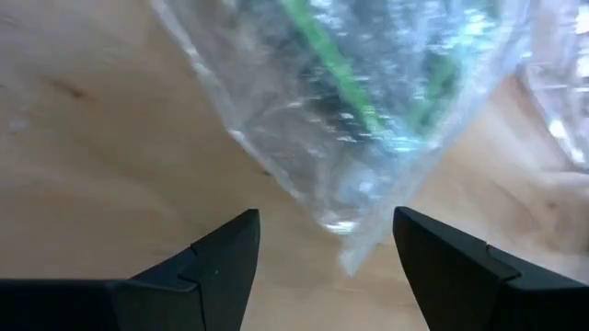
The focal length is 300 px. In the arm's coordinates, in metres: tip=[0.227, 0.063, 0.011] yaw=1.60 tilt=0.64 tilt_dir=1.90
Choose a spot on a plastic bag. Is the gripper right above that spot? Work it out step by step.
Plastic bag: pixel (348, 82)
Where the gripper would land: (296, 207)
Gap right in the picture: about 0.025 m
Gap up in the picture: about 0.051 m
Picture right, in the arm's axes = (cos(yaw), sin(yaw)) = (cos(1.60), sin(1.60)) = (-0.029, 1.000)
Picture up, in the arm's axes = (-sin(yaw), cos(yaw)) = (-1.000, -0.029)
Move = gap right * picture right + gap up * picture up = 0.025 * (-0.029, 1.000) + 0.051 * (-1.000, -0.029) = (-0.052, 0.024) m
Target = tip + move = (0.227, 0.063) + (-0.052, 0.024) = (0.175, 0.087) m
Length of the move = sqrt((-0.052)^2 + 0.024^2) = 0.057 m
Lined up (within 0.02 m)? 0.057 >= 0.02, so no
